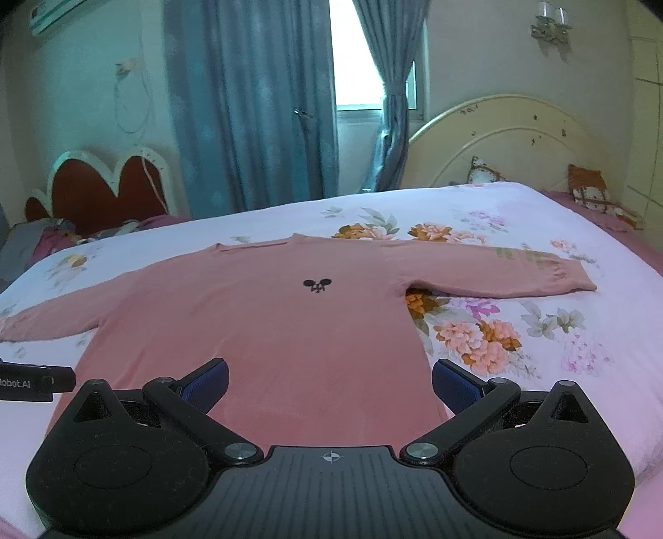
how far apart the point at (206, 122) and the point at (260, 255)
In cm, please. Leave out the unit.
118.9
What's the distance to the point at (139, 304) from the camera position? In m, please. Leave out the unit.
0.483
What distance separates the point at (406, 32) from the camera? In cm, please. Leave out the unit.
113.7
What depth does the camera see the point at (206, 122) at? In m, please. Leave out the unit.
1.341
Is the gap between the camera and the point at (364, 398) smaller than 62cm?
yes
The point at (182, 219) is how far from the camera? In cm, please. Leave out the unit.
165.2
